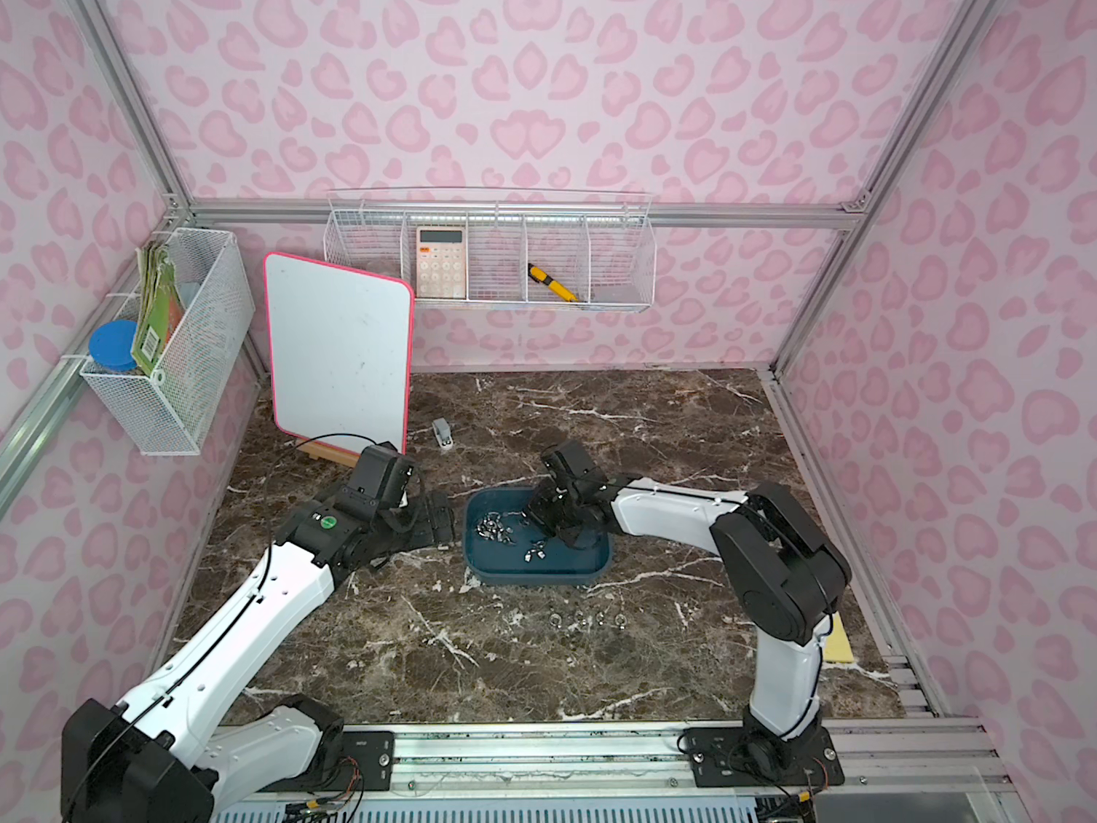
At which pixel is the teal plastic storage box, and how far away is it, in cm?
(503, 544), 95.7 cm
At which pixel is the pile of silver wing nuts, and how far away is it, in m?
(490, 526), 0.973 m
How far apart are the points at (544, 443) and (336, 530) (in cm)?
62.3
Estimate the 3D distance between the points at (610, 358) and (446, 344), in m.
0.379
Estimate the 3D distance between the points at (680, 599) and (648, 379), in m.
0.497
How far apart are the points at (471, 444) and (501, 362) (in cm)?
25.0
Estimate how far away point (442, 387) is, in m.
1.208
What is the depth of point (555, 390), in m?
1.195
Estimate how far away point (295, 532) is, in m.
0.538
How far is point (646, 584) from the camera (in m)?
0.915
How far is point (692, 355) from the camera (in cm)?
125.8
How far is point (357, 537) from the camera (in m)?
0.547
